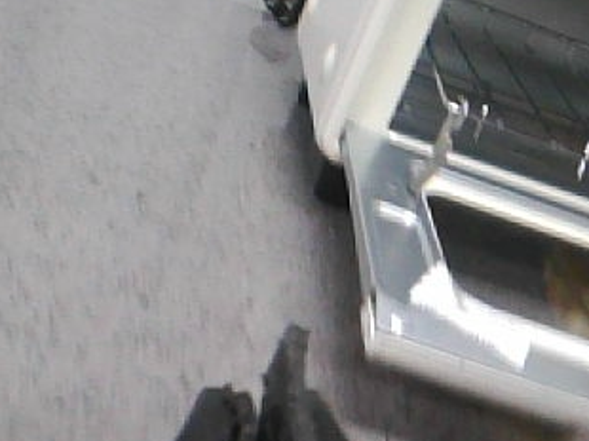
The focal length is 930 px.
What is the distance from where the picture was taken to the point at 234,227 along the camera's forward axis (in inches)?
14.58

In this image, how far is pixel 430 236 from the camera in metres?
0.330

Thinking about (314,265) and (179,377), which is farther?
(314,265)

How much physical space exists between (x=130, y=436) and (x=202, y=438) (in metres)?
0.136

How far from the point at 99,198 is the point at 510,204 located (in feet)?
0.554

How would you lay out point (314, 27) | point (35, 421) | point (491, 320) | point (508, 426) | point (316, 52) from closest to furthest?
point (35, 421)
point (491, 320)
point (508, 426)
point (316, 52)
point (314, 27)

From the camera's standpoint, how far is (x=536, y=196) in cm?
41.0

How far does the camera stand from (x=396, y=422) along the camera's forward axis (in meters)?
0.286

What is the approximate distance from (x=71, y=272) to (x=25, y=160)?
0.078m

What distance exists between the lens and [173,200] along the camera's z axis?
1.218 ft

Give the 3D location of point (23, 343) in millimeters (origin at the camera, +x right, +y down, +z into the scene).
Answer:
(-74, 34, 252)

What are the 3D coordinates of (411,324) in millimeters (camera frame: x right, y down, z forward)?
(33, 30, 267)

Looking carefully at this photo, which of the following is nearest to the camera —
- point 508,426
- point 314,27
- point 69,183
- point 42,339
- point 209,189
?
point 42,339

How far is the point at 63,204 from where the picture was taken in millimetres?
333

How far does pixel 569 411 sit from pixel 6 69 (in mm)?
298

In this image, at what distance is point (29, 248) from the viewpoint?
29.8cm

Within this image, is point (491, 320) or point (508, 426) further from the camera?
point (508, 426)

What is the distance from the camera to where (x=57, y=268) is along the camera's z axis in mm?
292

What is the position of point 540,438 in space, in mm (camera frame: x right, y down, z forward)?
(78, 69, 297)

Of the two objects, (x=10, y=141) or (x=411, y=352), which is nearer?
(x=411, y=352)

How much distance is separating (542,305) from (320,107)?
13.1 cm

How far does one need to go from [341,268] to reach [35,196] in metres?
0.122

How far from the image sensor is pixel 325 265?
0.370m
